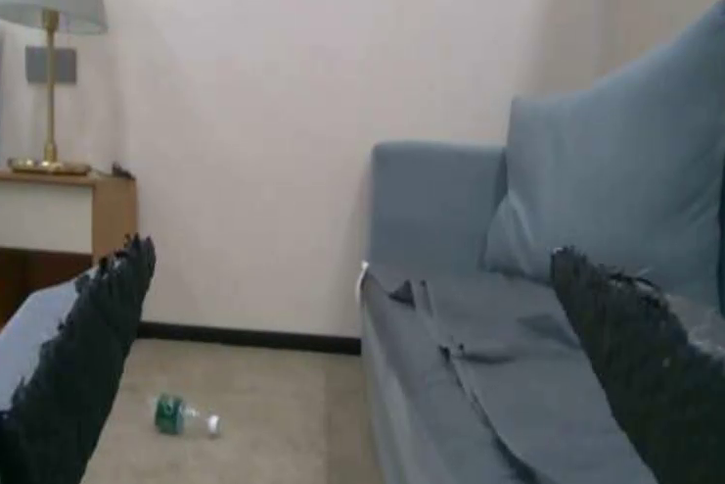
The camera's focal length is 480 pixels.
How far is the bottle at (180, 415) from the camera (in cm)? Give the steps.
Actual size ~ 16.2 cm
Edge pixels: (151, 413), (218, 419)
Size in the image = sqrt((218 - 151)**2 + (419 - 413)**2) = 67 px
Depth = focal length * actual size / size in the image = 480 * 16.2 / 67 = 116.1 cm
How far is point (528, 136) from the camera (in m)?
1.375
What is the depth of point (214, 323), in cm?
176.1
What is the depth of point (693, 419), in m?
0.079
